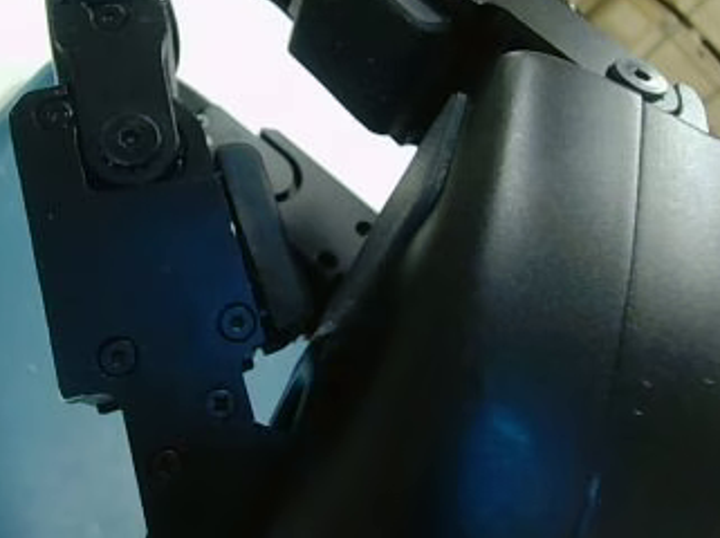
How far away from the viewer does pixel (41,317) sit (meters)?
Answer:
0.193m
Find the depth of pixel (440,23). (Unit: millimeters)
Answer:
89mm
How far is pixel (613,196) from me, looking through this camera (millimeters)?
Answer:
69mm
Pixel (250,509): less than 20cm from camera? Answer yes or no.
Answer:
Yes
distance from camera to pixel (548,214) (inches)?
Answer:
2.6in
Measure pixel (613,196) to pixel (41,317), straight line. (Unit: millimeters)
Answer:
173mm
